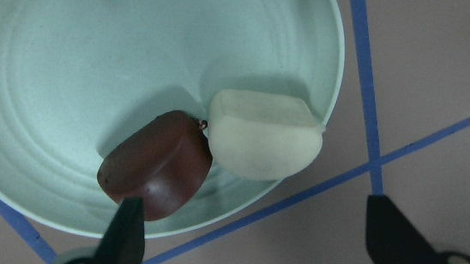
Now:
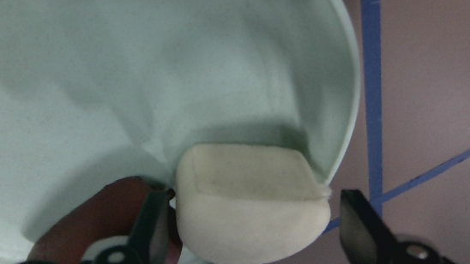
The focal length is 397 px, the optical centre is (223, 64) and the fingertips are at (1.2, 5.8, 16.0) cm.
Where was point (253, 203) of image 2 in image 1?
[263, 125]
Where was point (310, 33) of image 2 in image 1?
[307, 4]
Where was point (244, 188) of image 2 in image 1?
[257, 115]
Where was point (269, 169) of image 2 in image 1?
[277, 106]
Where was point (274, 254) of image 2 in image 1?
[279, 169]
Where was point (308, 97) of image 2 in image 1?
[307, 57]
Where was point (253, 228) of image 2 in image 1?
[263, 144]
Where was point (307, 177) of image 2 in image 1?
[306, 114]
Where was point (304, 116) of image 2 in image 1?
[305, 72]
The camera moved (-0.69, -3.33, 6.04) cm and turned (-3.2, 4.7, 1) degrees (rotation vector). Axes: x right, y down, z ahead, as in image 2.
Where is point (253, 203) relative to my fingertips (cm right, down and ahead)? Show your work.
Match in image 1: (263, 125)
Lens distortion: small
Without the rotation = (263, 125) rotated by (3.2, -4.7, -1) degrees = (231, 102)
Parallax in y = 102 - 203 = -101 px
Pixels from centre = 102 - 64 = 38 px
Depth = (focal length × move down - pixels from centre × move ahead) / parallax = (397 × (-3.33) - 38 × 6.04) / (-101) = (-1322.01 - 229.52) / (-101) = -1551.53 / (-101) = 15.4 cm
Right of the camera = (x - centre x) × depth / focal length = (253 - 223) × 15.4 / 397 = 1.2 cm
Down from the camera = (y - centre y) × depth / focal length = (203 - 64) × 15.4 / 397 = 5.4 cm
Offset = (right, down, depth) - fingertips = (1.2, 5.4, 15.4) - (1.2, 5.8, 16.0) = (0.0, -0.4, -0.6) cm
Between the fingers? yes
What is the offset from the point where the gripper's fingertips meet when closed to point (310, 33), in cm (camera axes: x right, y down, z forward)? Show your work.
Match in image 1: (307, 4)
Lens distortion: small
Without the rotation = (307, 4) rotated by (3.2, -4.7, -1) degrees = (273, -19)
Parallax in y = -19 - 33 = -52 px
Pixels from centre = -19 - 64 = -83 px
Depth = (focal length × move down - pixels from centre × move ahead) / parallax = (397 × (-3.33) - (-83) × 6.04) / (-52) = (-1322.01 - (-501.32)) / (-52) = -820.69 / (-52) = 15.8 cm
Right of the camera = (x - centre x) × depth / focal length = (310 - 223) × 15.8 / 397 = 3.5 cm
Down from the camera = (y - centre y) × depth / focal length = (33 - 64) × 15.8 / 397 = -1.2 cm
Offset = (right, down, depth) - fingertips = (3.5, -1.2, 15.8) - (1.2, 5.8, 16.0) = (2.3, -7.0, -0.2) cm
Between the fingers? no
